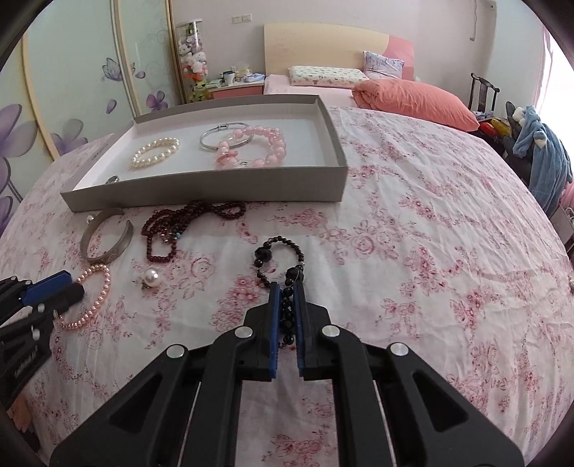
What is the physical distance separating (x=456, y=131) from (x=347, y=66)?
187.2 centimetres

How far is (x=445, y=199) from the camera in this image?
0.599 ft

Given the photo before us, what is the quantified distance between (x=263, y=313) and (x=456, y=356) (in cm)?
12.5

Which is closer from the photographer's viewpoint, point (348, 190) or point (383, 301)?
point (383, 301)

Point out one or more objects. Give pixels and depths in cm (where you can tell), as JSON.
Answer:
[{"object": "floral bed sheet", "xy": [412, 223], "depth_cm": 16.3}, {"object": "black bead bracelet", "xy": [283, 258]}, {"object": "grey tray", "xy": [200, 186], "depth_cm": 16.2}]

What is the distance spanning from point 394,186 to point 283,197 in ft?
0.361

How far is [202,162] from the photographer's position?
22.1 cm

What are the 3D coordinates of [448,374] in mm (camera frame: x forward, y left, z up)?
(86, -98, -85)

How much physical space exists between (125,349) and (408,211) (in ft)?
0.792

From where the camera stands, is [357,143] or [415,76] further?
[415,76]

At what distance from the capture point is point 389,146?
24.4 centimetres

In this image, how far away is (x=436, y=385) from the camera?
44mm

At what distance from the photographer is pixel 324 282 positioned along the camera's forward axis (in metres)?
0.133

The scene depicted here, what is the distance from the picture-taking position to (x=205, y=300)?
126mm

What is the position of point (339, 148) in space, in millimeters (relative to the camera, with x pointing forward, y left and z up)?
(178, -45, 73)

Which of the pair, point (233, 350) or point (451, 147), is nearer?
point (233, 350)

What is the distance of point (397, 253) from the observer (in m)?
0.145

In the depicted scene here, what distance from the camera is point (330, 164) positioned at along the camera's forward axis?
0.659ft
